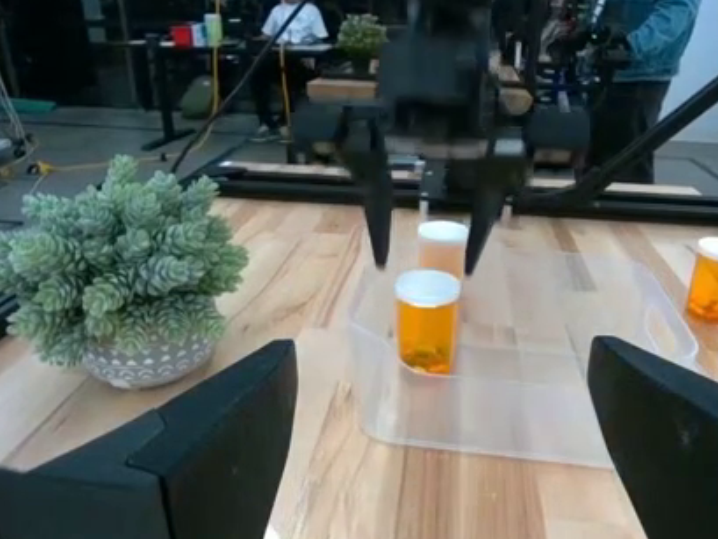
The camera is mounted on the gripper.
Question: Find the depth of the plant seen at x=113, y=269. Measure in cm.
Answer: Around 35.0 centimetres

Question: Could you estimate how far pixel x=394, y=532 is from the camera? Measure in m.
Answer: Around 0.296 metres

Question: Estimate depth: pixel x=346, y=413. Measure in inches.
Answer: Around 15.1 inches

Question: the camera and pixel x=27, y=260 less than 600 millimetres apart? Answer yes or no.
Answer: Yes

